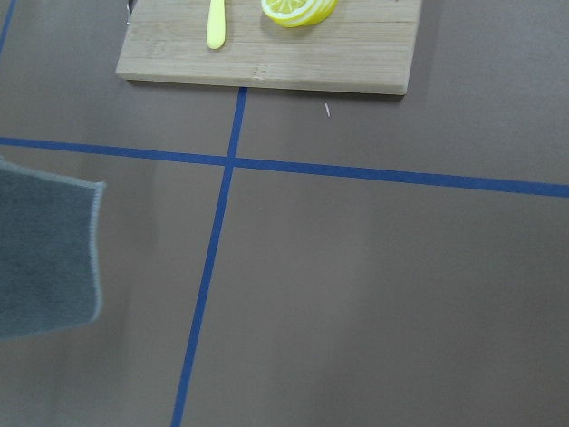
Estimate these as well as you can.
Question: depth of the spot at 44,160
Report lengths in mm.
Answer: 519 mm.

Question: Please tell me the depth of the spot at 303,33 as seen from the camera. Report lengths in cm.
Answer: 41.3 cm.

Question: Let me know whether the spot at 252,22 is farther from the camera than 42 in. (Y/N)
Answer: N.

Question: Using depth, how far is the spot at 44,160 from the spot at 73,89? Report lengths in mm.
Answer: 96 mm.

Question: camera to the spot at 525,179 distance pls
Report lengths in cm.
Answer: 34.0 cm.

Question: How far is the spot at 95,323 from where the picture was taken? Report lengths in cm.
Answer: 45.1 cm.

